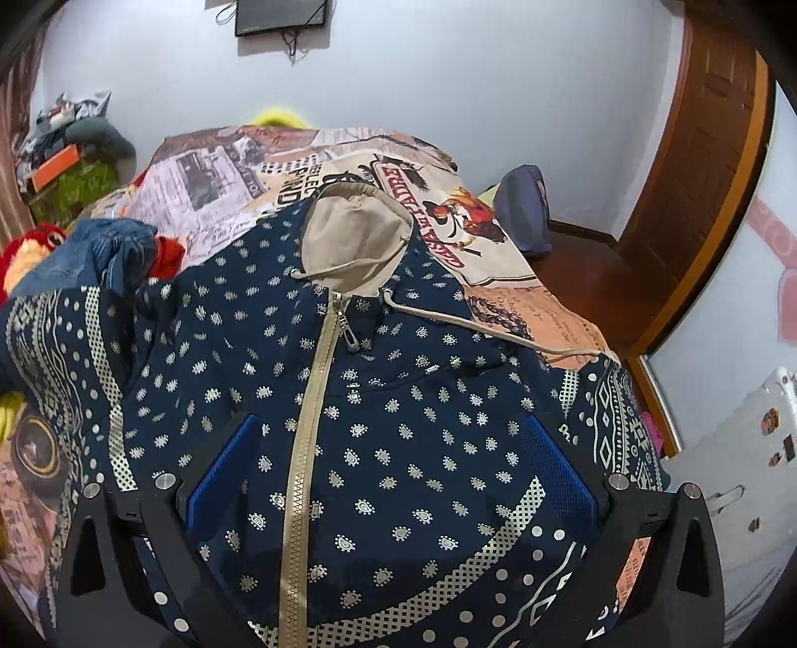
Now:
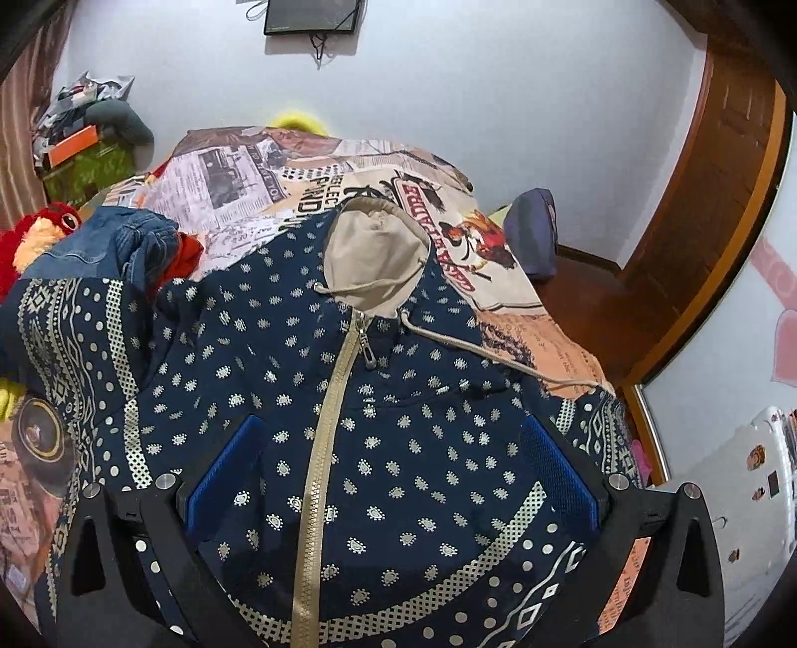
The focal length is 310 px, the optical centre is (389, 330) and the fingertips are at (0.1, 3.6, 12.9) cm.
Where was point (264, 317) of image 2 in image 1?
[241, 309]
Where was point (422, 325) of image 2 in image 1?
[406, 302]
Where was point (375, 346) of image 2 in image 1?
[355, 328]
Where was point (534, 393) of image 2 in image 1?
[533, 365]
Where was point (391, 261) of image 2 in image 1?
[369, 240]
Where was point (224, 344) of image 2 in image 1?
[200, 339]
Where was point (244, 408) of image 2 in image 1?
[222, 403]
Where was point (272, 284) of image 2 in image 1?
[249, 275]
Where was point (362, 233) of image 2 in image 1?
[338, 215]
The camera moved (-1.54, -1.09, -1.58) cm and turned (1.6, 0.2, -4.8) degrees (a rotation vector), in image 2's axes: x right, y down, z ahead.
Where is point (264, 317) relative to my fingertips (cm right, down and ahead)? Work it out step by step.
In image 1: (241, 309)
Lens distortion: too large to triangulate
Depth by eye ≈ 26.0 cm
Right of the camera ≈ -11.2 cm
Down from the camera ≈ -1.1 cm
Offset = (right, down, depth) - fingertips = (-11.2, -1.1, 26.0) - (0.1, 3.6, 12.9) = (-11.3, -4.7, 13.1) cm
Between the fingers? no
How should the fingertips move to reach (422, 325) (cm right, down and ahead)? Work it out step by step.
In image 1: (406, 302)
Lens distortion: small
Without the rotation = (406, 302) rotated by (-1.6, -0.2, 4.8) degrees = (407, 312)
Shift in x = 407 - 422 = -15 px
Pixels from centre = 407 - 389 = 18 px
Depth = (focal length × move right - pixels from centre × move ahead) / shift = (310 × (-1.54) - 18 × (-1.58)) / (-15) = (-477.4 - (-28.44)) / (-15) = -448.96 / (-15) = 29.9 cm
Right of the camera = (x - centre x) × depth / focal length = (422 - 389) × 29.9 / 310 = 3.2 cm
Down from the camera = (y - centre y) × depth / focal length = (325 - 330) × 29.9 / 310 = -0.5 cm
Offset = (right, down, depth) - fingertips = (3.2, -0.5, 29.9) - (0.1, 3.6, 12.9) = (3.1, -4.1, 17.0) cm
Between the fingers? no
